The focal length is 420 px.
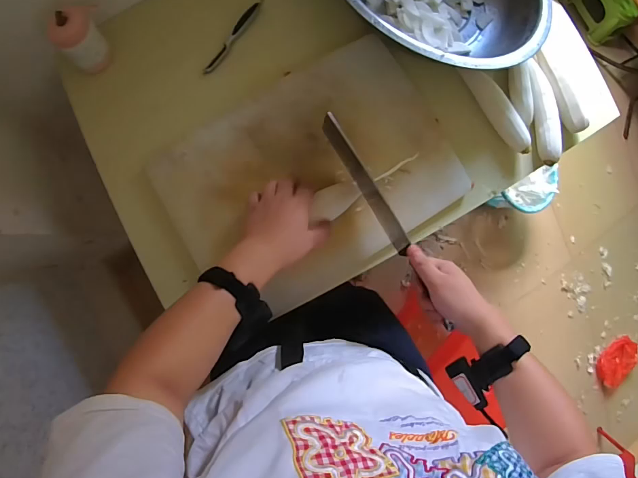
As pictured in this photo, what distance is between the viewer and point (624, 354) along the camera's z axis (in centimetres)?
153.7

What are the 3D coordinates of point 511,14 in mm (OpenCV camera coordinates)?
(362, -403, 619)

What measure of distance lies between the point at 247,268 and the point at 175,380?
16.2cm

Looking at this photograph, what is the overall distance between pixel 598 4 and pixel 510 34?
1.441m

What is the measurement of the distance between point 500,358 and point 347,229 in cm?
28.0

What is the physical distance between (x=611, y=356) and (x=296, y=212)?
1.831 meters

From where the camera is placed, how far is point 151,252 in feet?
1.936

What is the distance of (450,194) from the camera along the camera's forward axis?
652mm

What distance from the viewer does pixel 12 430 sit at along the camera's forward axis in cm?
45.0

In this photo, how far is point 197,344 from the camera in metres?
0.384

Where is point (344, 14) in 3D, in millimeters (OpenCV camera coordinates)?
(51, -376, 629)

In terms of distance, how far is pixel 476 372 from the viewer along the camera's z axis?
0.454m

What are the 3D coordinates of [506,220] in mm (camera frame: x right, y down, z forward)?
(725, -72, 1495)

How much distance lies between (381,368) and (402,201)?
31.3 cm

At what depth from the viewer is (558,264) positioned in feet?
5.021

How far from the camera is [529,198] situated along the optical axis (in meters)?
1.263

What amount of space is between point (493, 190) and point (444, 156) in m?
0.114

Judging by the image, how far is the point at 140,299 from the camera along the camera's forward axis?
3.659ft
